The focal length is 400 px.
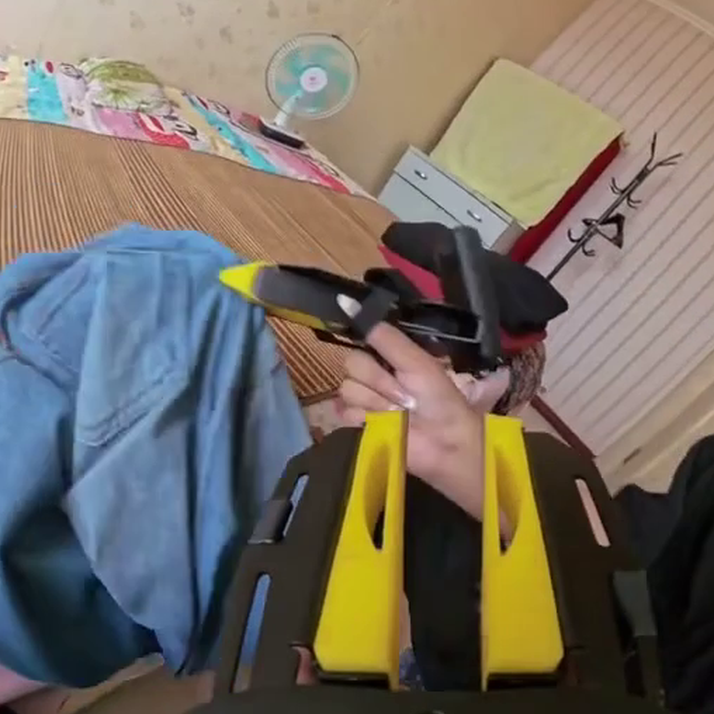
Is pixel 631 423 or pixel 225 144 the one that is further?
pixel 631 423

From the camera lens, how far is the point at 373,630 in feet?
0.197

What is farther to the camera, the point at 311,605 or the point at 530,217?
the point at 530,217

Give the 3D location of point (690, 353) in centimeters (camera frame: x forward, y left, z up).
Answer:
(209.2, -225.5, 11.9)

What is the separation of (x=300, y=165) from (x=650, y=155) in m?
2.271

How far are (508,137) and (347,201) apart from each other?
5.411ft

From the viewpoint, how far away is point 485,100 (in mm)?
2383

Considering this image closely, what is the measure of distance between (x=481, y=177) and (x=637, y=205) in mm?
1077

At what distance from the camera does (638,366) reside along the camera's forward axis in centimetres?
232.5

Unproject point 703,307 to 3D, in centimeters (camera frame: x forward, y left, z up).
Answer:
(199.8, -227.2, 44.8)

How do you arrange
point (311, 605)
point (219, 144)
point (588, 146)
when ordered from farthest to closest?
point (588, 146) > point (219, 144) > point (311, 605)

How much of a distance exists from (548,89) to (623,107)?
555 mm

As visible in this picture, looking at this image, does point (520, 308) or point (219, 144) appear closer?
point (520, 308)

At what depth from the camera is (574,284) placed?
8.196 ft

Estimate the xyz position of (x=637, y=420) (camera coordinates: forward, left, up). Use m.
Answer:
(2.361, -2.012, -0.408)

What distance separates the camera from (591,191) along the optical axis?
229.7cm

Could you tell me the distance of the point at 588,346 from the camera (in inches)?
99.08

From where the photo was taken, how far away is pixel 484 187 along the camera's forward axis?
8.070ft

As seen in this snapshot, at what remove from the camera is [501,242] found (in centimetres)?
235.4

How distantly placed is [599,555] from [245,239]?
29.70 inches

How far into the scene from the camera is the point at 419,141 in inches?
104.07

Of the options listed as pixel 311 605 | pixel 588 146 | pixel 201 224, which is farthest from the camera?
pixel 588 146

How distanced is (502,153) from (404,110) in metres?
0.699
